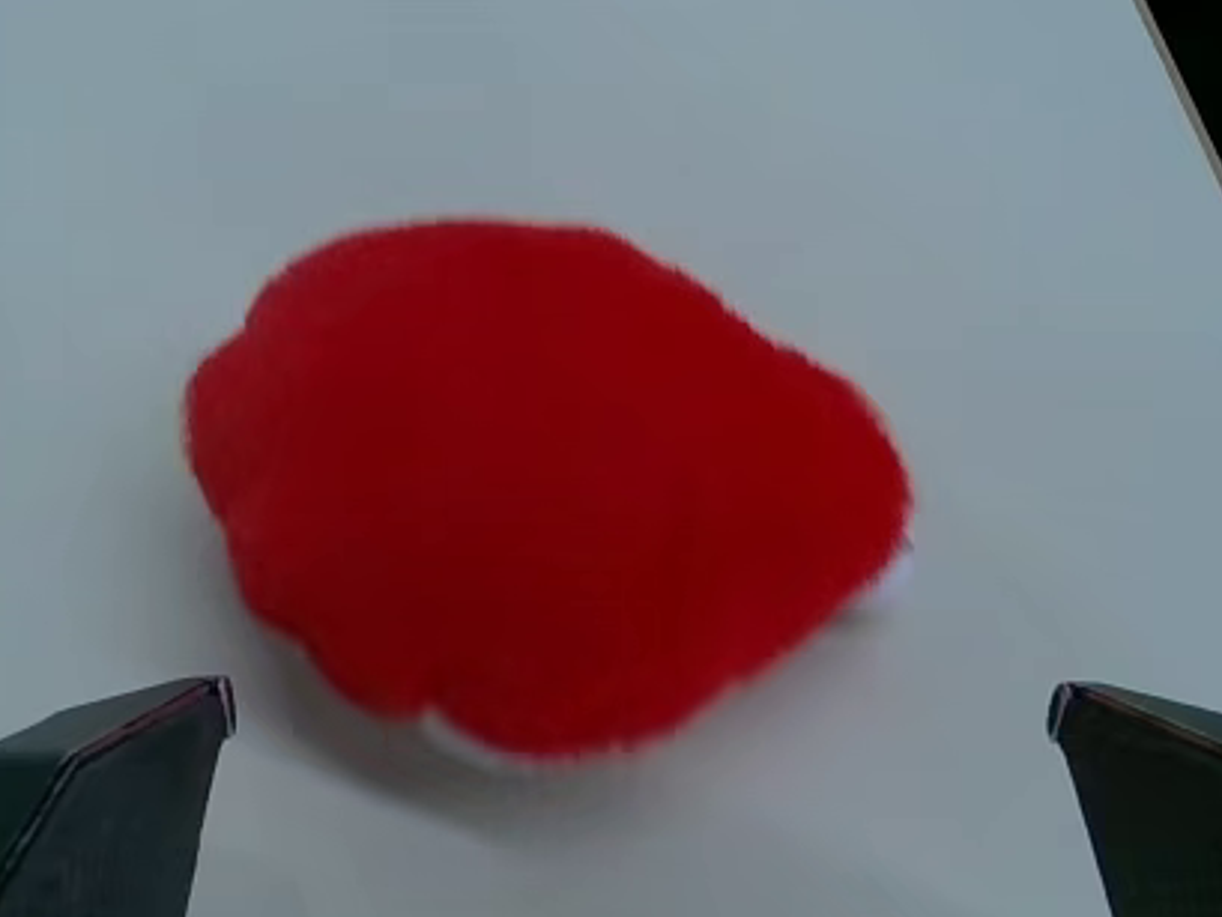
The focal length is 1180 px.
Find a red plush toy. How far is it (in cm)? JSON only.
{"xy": [536, 491], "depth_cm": 12.4}
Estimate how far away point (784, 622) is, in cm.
13.5
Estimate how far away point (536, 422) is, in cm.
12.7
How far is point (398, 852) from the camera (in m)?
0.13
